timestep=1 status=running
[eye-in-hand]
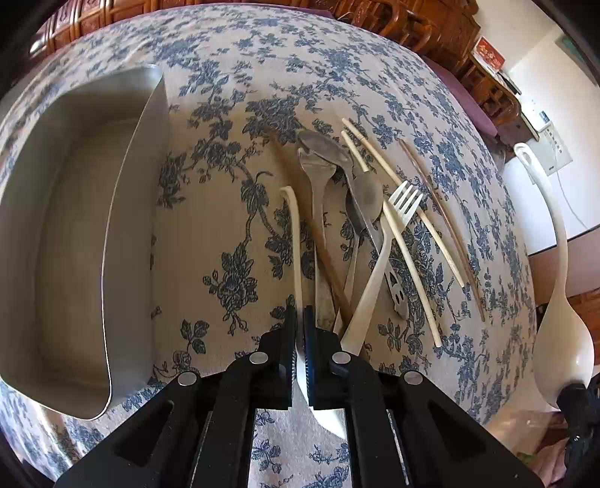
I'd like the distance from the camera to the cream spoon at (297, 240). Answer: approximately 14.3 cm
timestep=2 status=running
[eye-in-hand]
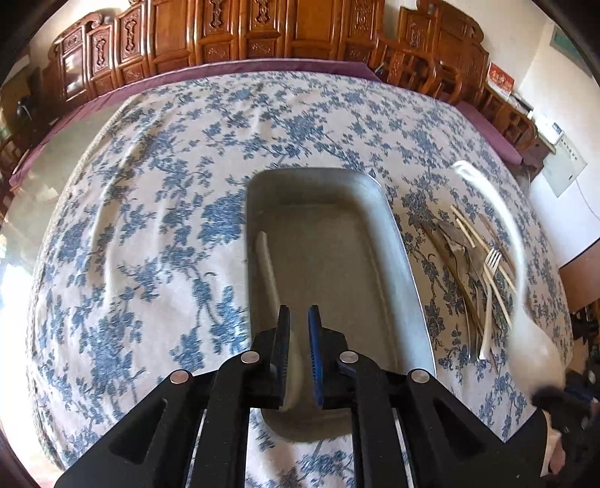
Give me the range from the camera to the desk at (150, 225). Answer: approximately 21.8 cm
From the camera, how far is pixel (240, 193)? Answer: approximately 24.7 cm
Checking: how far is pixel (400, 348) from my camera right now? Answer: approximately 18.0 cm
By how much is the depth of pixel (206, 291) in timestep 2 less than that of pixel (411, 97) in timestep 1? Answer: 6.8 cm
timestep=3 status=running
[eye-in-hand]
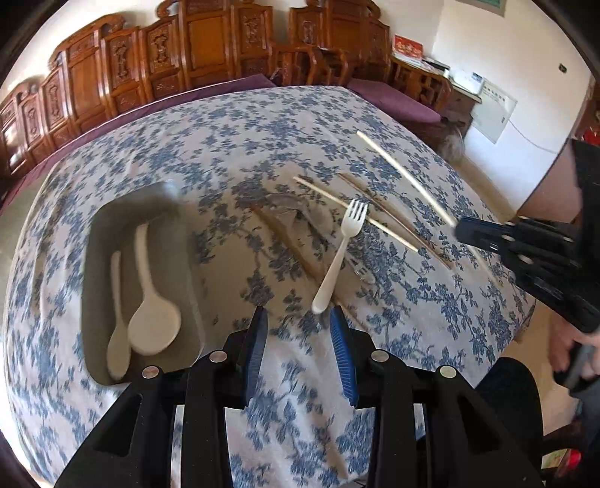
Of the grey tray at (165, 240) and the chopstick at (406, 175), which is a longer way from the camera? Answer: the chopstick
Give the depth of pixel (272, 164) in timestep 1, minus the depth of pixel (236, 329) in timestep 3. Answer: -4.4 cm
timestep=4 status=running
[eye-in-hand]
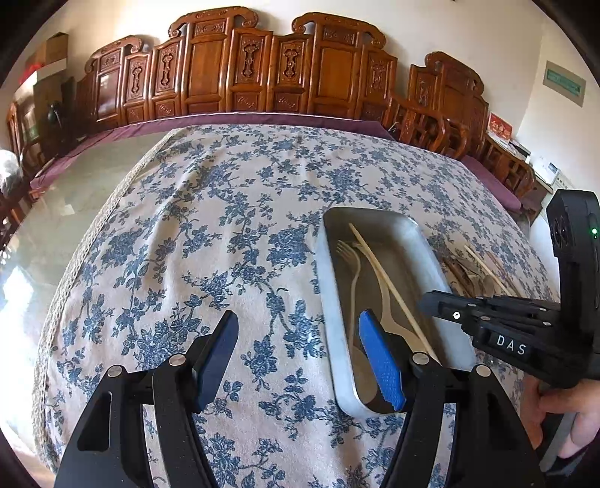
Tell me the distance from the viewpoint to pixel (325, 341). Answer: approximately 20.4 cm
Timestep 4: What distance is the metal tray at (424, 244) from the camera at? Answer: approximately 23.8 cm
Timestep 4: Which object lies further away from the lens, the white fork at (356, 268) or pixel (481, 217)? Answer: pixel (481, 217)
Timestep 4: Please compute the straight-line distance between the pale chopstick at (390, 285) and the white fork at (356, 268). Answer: approximately 4.6 cm
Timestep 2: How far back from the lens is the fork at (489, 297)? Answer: approximately 20.7 cm
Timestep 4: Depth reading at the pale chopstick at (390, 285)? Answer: approximately 24.2 cm
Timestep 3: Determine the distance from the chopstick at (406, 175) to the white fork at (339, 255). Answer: approximately 22.8 cm
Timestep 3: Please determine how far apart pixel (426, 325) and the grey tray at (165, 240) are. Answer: approximately 31.5 cm
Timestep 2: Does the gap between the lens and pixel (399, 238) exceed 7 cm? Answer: yes
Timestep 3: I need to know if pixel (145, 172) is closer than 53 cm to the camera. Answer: yes
